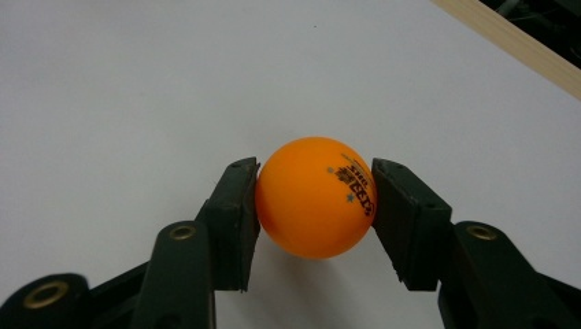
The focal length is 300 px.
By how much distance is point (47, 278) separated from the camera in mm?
58

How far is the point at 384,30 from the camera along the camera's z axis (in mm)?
220

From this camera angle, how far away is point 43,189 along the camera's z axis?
129 millimetres

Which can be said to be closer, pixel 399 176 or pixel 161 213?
pixel 399 176

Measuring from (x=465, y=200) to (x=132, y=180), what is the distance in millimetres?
173

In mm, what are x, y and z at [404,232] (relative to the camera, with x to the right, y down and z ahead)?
(30, 18, 77)

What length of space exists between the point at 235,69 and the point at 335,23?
0.087 m

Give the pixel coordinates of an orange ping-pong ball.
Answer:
(315, 199)

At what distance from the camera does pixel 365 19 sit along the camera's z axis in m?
0.222

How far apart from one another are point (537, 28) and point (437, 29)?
62.80 inches

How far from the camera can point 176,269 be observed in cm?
5.9

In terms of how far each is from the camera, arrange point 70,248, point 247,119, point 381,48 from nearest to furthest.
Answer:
point 70,248 → point 247,119 → point 381,48

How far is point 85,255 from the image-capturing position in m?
0.120

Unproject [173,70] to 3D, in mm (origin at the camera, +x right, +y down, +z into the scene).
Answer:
(-67, -54, 170)

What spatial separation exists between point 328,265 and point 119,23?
0.184 metres

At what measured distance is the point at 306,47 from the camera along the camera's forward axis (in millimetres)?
198

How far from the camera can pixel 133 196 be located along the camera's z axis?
0.134 metres

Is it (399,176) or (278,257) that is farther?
(278,257)
